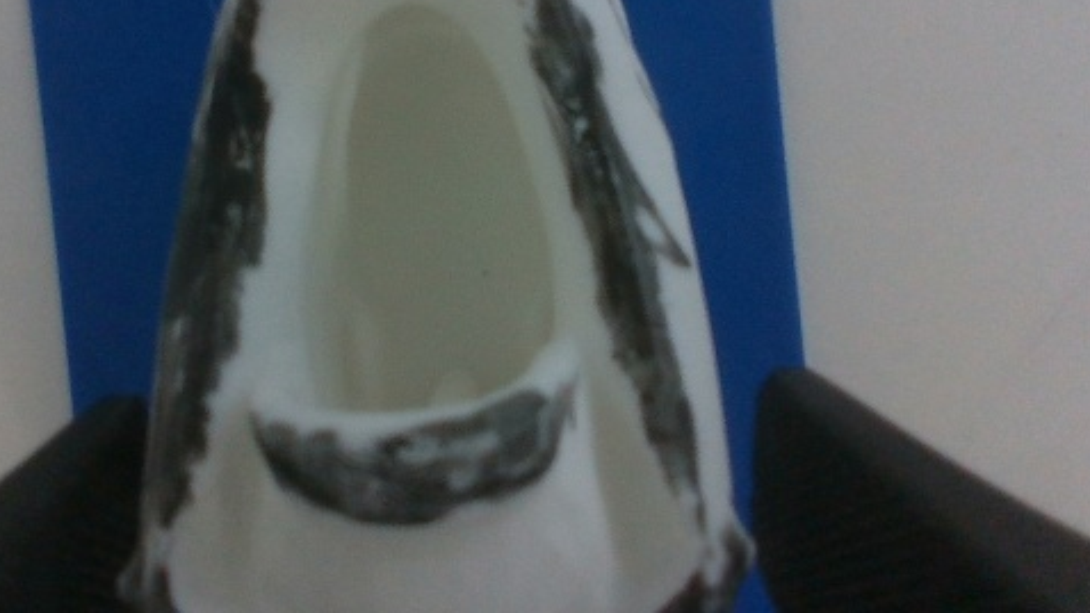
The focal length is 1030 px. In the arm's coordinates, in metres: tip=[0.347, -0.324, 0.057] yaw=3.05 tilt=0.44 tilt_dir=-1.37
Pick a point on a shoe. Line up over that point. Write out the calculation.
Shoe: at (425, 226)
Where the gripper would land: (457, 472)
Offset right in the image ≈ -0.002 m
Offset up in the image ≈ 0.029 m
Image right, in the arm's axes = (cos(yaw), sin(yaw)) = (cos(3.05), sin(3.05)) = (-0.996, 0.091)
Image up, in the arm's axes = (-sin(yaw), cos(yaw)) = (-0.091, -0.996)
Move = offset right · image right + offset up · image up = -0.002 · (-0.996, 0.091) + 0.029 · (-0.091, -0.996) = (-0.001, -0.029) m
Target = tip + move = (0.347, -0.324) + (-0.001, -0.029) = (0.346, -0.353) m
Distance to move = √((-0.001)² + (-0.029)²) = 0.029 m
Lined up before moving (within 0.02 m)? 0.029 ≥ 0.02, so no
